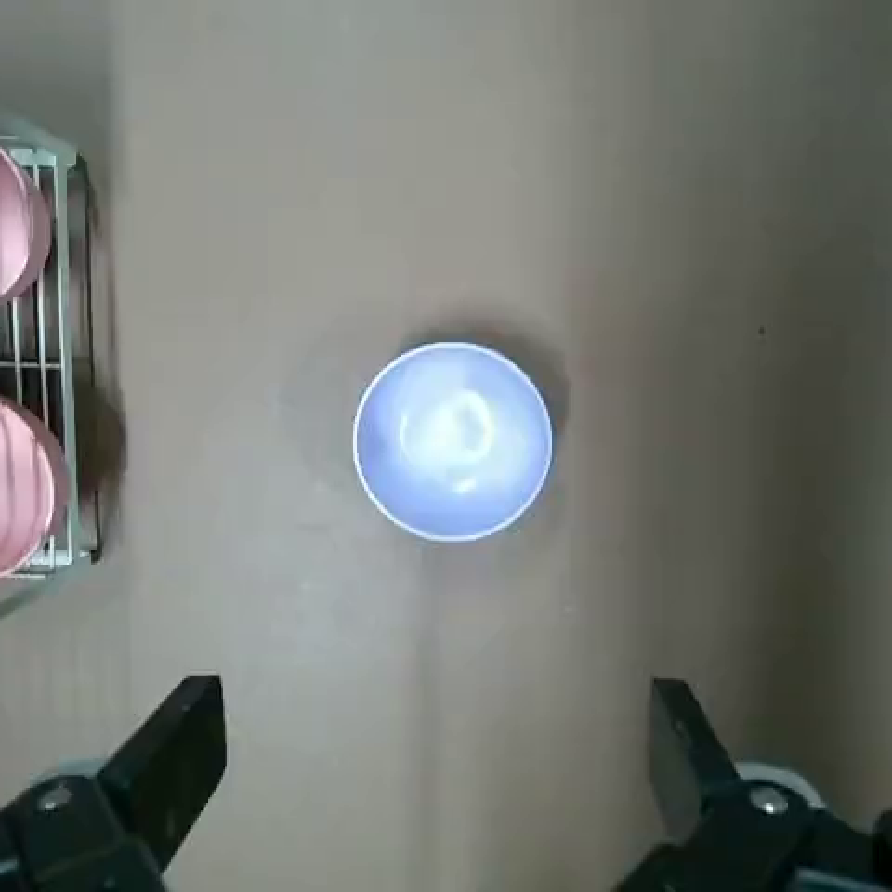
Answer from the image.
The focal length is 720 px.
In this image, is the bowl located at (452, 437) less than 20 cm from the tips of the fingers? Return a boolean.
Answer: false
